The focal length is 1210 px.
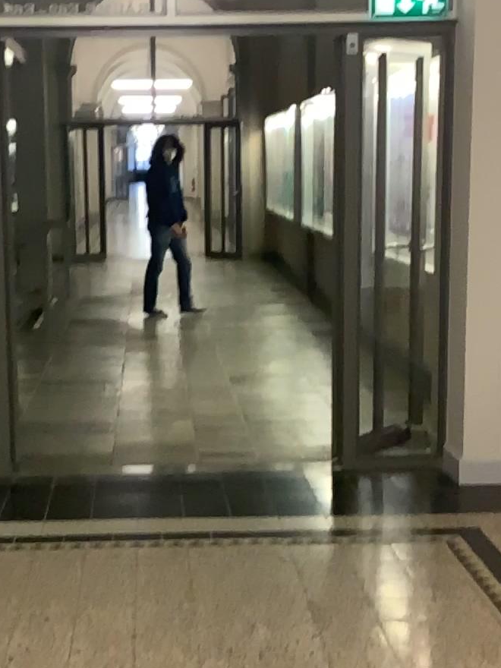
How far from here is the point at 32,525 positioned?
4.88 meters

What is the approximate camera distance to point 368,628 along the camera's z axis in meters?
3.97

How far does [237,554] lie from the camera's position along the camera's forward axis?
15.3 ft

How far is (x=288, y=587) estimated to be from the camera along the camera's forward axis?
4311 mm
